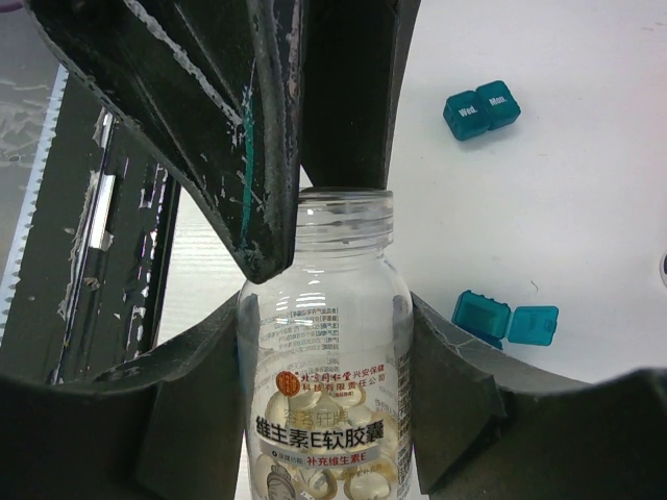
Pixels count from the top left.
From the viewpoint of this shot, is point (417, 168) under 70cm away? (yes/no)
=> yes
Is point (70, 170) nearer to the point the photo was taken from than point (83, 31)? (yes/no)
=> no
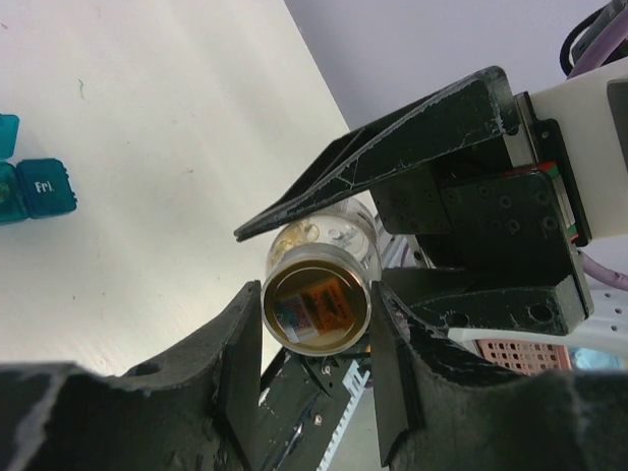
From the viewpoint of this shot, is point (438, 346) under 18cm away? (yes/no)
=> yes
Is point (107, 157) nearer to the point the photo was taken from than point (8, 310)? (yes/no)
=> no
